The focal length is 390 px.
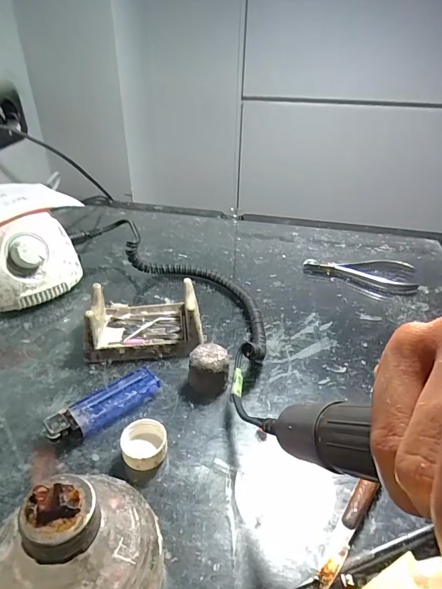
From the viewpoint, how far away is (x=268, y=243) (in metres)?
0.515

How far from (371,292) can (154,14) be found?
0.587m

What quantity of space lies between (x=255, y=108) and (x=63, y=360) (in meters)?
0.584

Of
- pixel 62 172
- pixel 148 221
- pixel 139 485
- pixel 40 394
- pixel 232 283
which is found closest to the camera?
pixel 139 485

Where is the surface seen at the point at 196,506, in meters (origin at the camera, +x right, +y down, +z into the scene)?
(-0.015, 0.125, 0.232)

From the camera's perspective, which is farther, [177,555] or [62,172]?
[62,172]

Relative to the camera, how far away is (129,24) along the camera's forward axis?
71.0 centimetres

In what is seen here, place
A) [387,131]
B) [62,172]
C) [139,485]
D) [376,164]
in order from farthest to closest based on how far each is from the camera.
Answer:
[376,164] > [387,131] > [62,172] > [139,485]

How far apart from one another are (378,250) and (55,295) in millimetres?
389

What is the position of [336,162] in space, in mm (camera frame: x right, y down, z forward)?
(250, -284, 844)

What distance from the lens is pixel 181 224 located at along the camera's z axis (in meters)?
0.566

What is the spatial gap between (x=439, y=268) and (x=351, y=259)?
10.0 centimetres

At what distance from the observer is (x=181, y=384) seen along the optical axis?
31.0 centimetres

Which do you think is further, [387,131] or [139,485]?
[387,131]

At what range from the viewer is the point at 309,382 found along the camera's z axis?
1.038 feet

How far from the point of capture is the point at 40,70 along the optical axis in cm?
58.0

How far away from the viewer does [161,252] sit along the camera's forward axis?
48.7 cm

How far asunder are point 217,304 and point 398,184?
0.628 meters

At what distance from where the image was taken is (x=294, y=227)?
0.558m

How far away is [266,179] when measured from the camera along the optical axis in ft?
3.169

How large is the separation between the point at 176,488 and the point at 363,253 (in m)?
0.371

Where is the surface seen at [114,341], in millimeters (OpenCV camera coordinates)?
(-93, 41, 342)

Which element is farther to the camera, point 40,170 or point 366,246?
point 40,170
